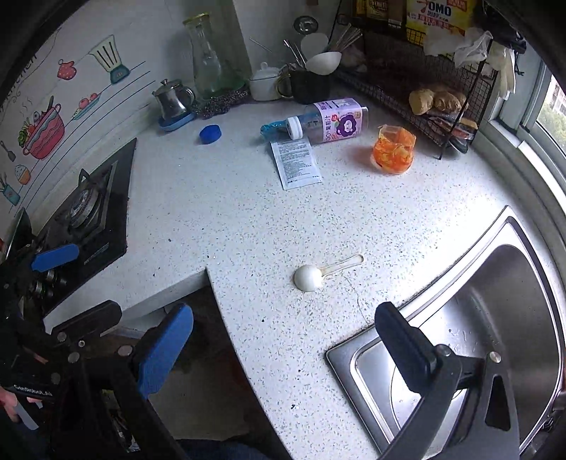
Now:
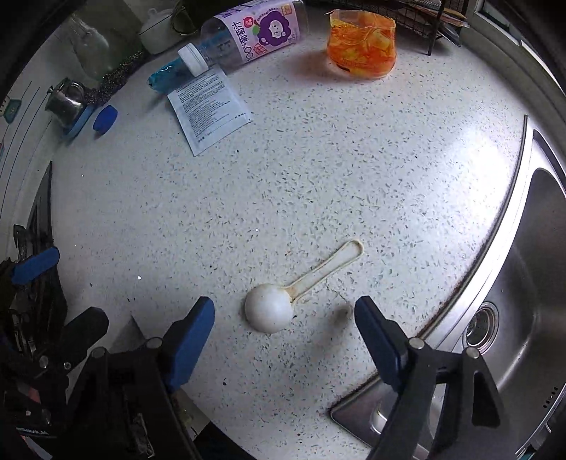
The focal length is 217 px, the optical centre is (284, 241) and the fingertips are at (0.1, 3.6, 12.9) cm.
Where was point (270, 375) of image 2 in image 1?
[296, 318]
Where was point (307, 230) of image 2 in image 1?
[338, 245]
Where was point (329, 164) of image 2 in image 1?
[356, 216]
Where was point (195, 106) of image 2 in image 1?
[289, 160]
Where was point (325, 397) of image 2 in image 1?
[325, 341]
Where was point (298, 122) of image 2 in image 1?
[346, 190]
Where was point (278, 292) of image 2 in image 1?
[316, 270]
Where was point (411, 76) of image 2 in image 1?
[419, 175]
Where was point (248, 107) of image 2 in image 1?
[320, 173]
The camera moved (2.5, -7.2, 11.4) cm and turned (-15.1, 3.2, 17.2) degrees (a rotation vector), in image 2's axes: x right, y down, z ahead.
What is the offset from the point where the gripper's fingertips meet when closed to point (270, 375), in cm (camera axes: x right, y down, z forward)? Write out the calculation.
Match in image 1: (296, 318)
Lens distortion: too large to triangulate
Depth: about 12.5 cm
Right of the camera: about -0.9 cm
Down from the camera: about 9.0 cm
Offset = (right, down, depth) - fingertips = (-0.9, 9.0, 12.5) - (0.1, 3.6, 12.9) = (-1.0, 5.4, -0.4) cm
Is that point where the fingertips would close? no
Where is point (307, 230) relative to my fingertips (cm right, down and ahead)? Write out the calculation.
Match in image 1: (338, 245)
Lens distortion: small
Without the rotation = (338, 245) rotated by (15.1, -3.2, -17.2) degrees = (317, 173)
Parallax in y = 173 - 230 = -57 px
Pixels from centre = 173 - 241 = -68 px
Depth = (focal length * move down - pixels from centre * move ahead) / parallax = (217 * (-7.2) - (-68) * 11.4) / (-57) = (-1562.4 - (-775.2)) / (-57) = -787.2 / (-57) = 13.8 cm
Right of the camera = (x - centre x) * depth / focal length = (307 - 284) * 13.8 / 217 = 1.5 cm
Down from the camera = (y - centre y) * depth / focal length = (230 - 241) * 13.8 / 217 = -0.7 cm
Offset = (right, down, depth) - fingertips = (1.5, -0.7, 13.8) - (0.1, 3.6, 12.9) = (1.4, -4.3, 0.9) cm
Is that point where the fingertips would close? no
